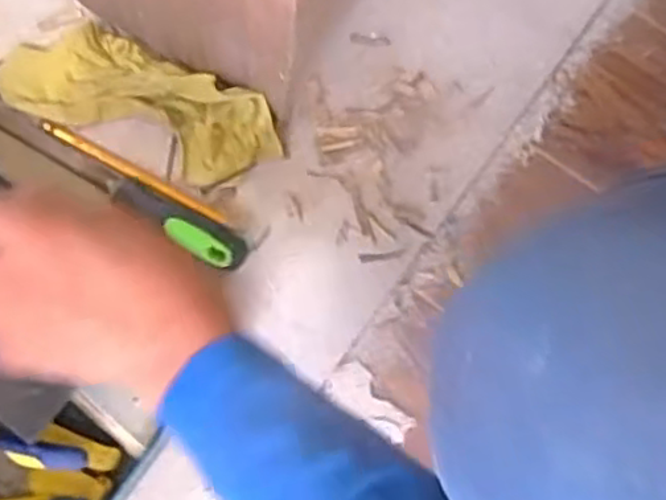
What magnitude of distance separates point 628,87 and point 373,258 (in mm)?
247

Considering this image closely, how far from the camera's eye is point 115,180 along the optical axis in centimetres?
60.6

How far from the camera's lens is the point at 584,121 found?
670 millimetres

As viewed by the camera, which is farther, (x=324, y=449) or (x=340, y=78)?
(x=340, y=78)

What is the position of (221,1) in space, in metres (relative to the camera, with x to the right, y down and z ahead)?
(-0.068, -0.151, 0.498)

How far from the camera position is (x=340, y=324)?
0.625m

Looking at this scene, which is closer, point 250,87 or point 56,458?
point 56,458

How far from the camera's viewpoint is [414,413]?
0.618m

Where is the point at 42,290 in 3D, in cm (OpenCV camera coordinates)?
(-14.2, 2.0, 39.8)

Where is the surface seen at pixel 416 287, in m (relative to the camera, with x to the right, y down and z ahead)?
(0.061, 0.027, 0.635)

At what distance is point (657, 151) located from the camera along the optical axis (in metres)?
0.671

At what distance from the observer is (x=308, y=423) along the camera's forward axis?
382 millimetres

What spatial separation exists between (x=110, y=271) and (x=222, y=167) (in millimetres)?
232

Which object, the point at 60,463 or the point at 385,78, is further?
the point at 385,78

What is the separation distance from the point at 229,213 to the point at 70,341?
9.11 inches

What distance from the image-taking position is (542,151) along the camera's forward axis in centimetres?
66.0

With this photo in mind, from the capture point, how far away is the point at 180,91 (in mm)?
617

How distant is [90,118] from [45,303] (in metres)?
0.263

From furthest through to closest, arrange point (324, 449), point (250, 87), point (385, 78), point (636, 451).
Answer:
point (385, 78) → point (250, 87) → point (324, 449) → point (636, 451)

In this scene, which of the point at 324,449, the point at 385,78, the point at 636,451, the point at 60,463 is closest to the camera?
the point at 636,451

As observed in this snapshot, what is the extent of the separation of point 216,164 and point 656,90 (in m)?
0.351

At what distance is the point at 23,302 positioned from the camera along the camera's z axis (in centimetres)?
40.0

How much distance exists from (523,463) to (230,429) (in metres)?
0.157
